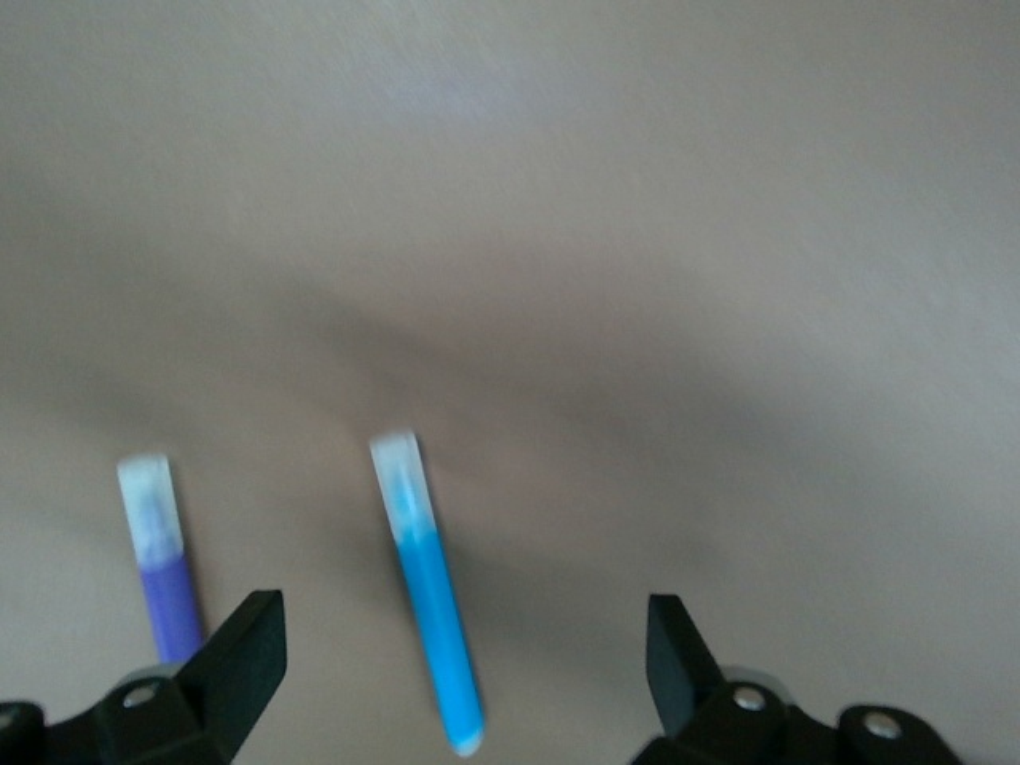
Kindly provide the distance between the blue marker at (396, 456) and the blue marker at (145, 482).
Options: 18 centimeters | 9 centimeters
9 centimeters

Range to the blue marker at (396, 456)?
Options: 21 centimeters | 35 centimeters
21 centimeters

